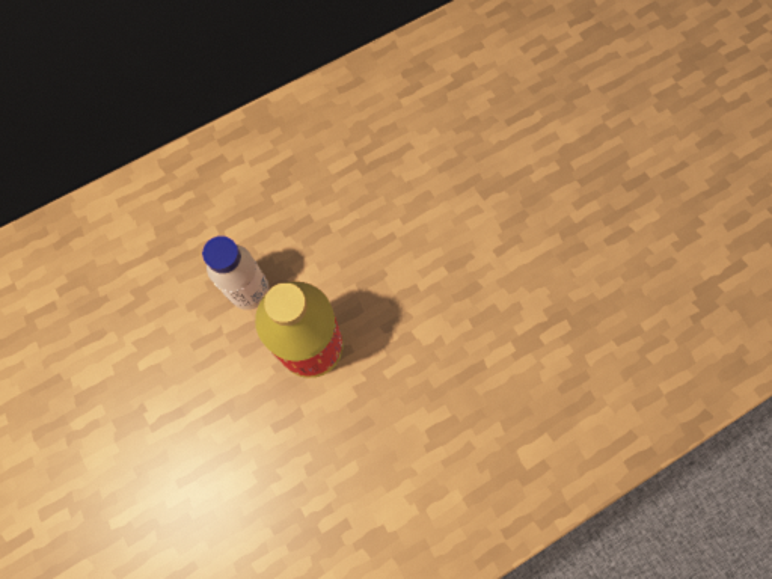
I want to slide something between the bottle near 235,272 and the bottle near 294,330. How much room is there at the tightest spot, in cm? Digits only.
3.5
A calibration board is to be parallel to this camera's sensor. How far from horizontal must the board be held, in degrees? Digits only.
16
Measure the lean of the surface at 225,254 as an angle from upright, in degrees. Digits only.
89
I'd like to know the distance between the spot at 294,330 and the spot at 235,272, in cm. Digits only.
10.0
